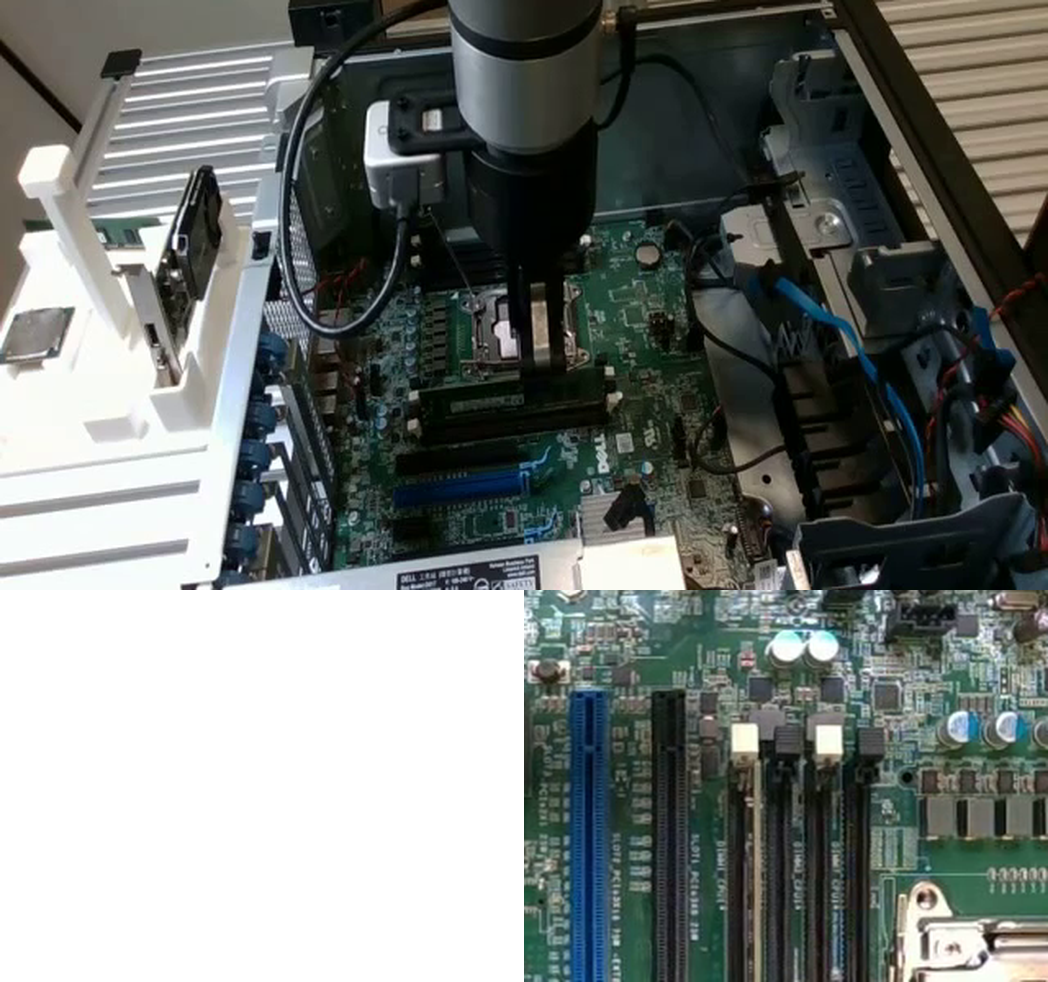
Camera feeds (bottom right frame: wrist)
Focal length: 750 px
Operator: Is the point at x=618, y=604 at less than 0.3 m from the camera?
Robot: yes
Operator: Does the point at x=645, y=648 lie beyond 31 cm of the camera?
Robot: no
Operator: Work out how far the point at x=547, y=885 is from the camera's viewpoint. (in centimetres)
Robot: 19.0 cm
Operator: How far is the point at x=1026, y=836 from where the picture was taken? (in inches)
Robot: 8.1 in
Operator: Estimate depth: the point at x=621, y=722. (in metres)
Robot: 0.197 m
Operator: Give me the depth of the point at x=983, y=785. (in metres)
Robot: 0.209 m
